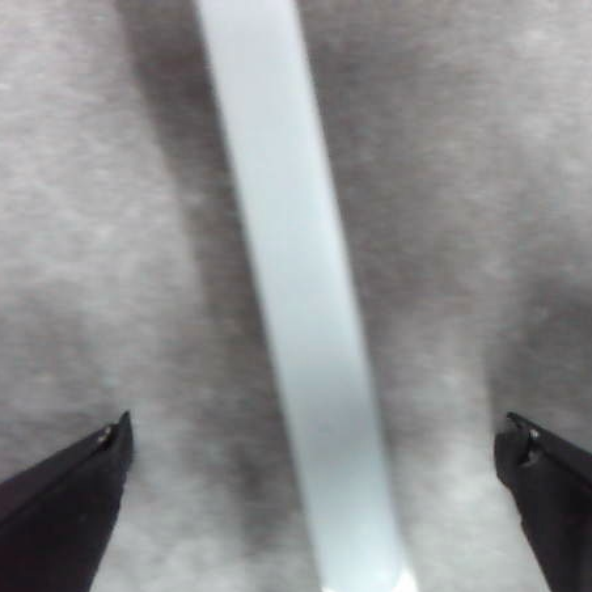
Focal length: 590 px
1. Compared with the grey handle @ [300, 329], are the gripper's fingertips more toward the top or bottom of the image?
Bottom
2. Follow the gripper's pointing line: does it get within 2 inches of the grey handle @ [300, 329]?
Yep
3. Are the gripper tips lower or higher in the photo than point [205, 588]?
Higher
